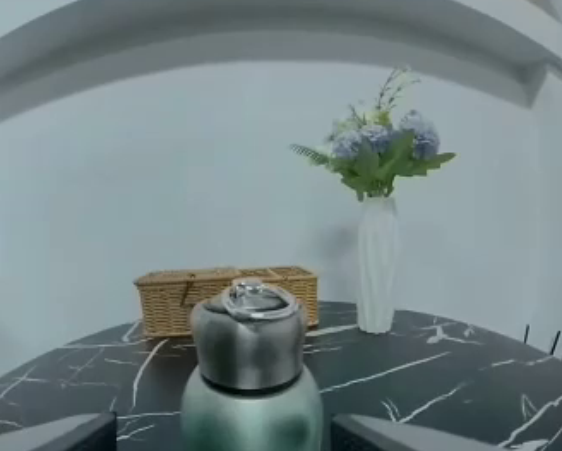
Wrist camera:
Question: hey which is further back, pixel [139, 275] or pixel [352, 220]
Tell me briefly.
Answer: That's pixel [352, 220].

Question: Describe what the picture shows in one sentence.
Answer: A green bottle with a silver top stands between the gripper fingers on a dark marbled table, with wicker basketry and a white vase of flowers behind it.

Question: Seen from the camera, which is farther off, pixel [341, 400] or pixel [112, 79]? Tell me briefly.
Answer: Pixel [112, 79] is farther.

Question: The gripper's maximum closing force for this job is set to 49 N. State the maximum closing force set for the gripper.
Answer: The maximum closing force is 49 N.

Question: Depth-wise, the lid seen at [249, 335] or the wicker basket seen at [163, 302]: which comes first? Tell me briefly.
Answer: The lid, I think.

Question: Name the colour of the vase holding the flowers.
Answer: The vase is white.

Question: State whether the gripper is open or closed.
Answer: It is open.

